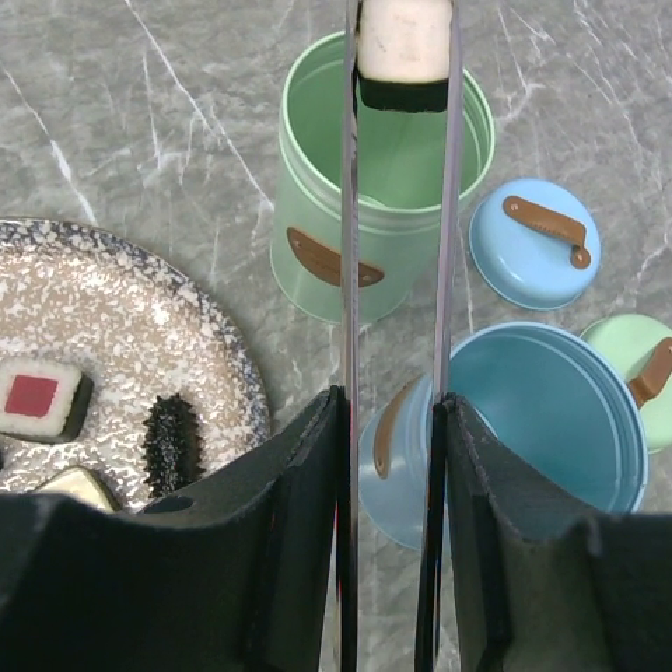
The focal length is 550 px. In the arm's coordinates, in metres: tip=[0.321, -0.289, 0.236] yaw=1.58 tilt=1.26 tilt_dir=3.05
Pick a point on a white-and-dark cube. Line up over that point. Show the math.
White-and-dark cube: at (403, 49)
Spot straight below the gripper: (306, 483)
Error right in the image: about -0.013 m (measured in the arm's xy plane; from this camera angle, the point appears right of the landing spot)
Error up in the image: about 0.072 m
Image right, in the arm's axes = (cos(yaw), sin(yaw)) = (cos(1.58), sin(1.58)) = (-0.009, 1.000)
Image up, in the arm's axes = (-sin(yaw), cos(yaw)) = (-1.000, -0.009)
Move = error right * image right + error up * image up = -0.013 * (-0.009, 1.000) + 0.072 * (-1.000, -0.009) = (-0.072, -0.014) m
Goal = tip + move = (0.321, -0.289) + (-0.072, -0.014) = (0.249, -0.303) m
Distance to move = sqrt((-0.072)^2 + (-0.014)^2) = 0.073 m
Lined up before the move (within 0.02 m)? 0.073 >= 0.02, so no
